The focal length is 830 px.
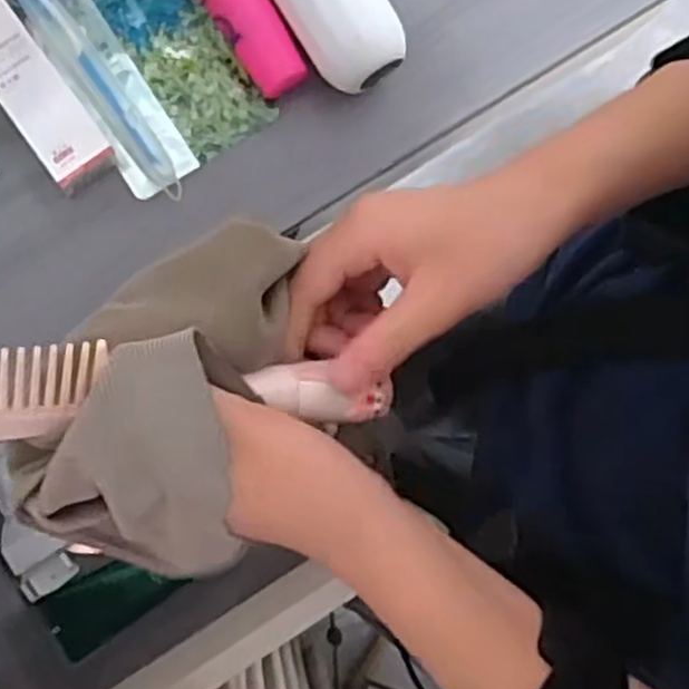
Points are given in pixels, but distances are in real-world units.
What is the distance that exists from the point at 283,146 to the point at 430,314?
12.03 inches

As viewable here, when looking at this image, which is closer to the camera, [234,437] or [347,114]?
[234,437]

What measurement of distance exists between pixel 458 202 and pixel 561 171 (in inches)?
1.58

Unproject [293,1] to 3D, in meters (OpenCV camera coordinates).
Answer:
(-0.034, -0.234, 0.545)

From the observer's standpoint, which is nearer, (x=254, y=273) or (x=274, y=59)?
(x=254, y=273)

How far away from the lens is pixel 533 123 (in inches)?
24.61

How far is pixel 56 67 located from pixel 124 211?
11.3 centimetres

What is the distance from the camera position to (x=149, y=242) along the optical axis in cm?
57.2

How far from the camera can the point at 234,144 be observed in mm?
582

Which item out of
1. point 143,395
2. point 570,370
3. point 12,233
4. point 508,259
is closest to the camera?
point 143,395

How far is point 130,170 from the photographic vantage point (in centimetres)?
55.8

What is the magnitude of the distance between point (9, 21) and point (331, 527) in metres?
0.437

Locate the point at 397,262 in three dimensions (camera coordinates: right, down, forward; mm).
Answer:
(20, -33, 332)

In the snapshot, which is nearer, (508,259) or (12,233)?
(508,259)

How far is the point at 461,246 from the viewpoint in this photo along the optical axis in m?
0.326

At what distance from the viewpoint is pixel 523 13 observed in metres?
0.622

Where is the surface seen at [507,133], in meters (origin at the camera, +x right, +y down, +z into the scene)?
(0.119, -0.158, 0.623)

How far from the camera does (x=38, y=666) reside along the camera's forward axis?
0.666 m

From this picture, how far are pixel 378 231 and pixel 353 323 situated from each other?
54 mm

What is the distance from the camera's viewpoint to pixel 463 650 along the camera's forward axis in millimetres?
310

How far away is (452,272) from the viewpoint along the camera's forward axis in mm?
326

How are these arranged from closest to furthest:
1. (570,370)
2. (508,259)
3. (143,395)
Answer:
(143,395)
(508,259)
(570,370)

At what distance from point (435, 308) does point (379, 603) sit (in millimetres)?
110
